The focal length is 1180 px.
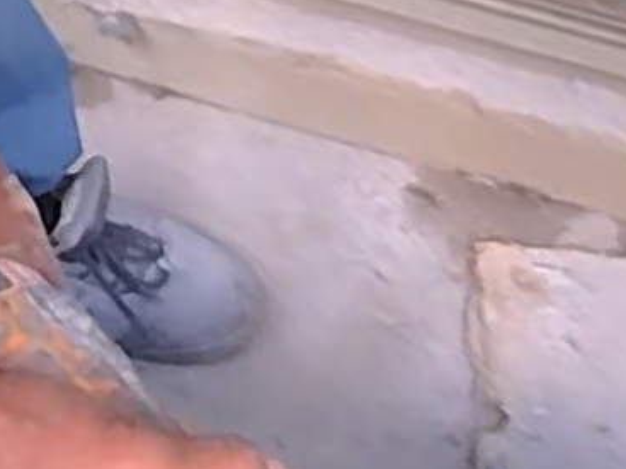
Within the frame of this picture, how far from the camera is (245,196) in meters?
0.981

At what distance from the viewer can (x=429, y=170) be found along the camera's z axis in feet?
3.225

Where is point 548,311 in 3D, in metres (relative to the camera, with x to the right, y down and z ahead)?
(0.179, 0.059, 0.886)

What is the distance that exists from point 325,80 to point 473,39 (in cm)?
12.5

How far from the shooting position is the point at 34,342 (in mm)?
411

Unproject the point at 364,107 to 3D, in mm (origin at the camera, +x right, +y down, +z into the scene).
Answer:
(43, -103, 960)

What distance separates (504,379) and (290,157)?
265 mm

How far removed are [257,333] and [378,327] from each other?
9.6 cm

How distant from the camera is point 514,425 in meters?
0.858

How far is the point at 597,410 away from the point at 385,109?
29.2cm

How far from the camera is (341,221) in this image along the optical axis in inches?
38.15

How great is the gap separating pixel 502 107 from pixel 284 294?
0.226 metres

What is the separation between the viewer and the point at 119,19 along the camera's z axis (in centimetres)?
96.2

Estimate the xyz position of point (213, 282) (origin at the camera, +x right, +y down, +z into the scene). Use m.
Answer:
(-0.073, 0.036, 0.884)

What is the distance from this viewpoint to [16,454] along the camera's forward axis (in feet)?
1.144

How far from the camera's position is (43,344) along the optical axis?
1.348 ft

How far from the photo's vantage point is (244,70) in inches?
38.35

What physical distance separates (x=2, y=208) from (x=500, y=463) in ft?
1.663
